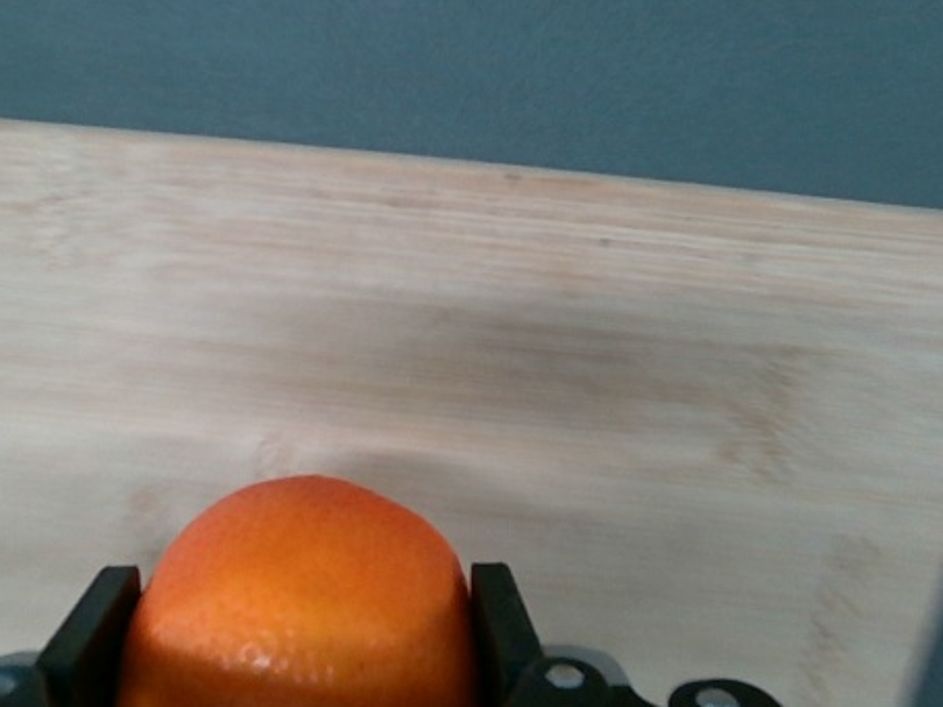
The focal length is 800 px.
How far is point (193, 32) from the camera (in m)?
0.196
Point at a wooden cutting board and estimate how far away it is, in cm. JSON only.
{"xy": [708, 406], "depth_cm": 20.0}
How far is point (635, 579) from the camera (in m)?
0.214
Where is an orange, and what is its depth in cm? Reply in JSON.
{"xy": [298, 662], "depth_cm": 12.3}
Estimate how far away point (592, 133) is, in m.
0.196
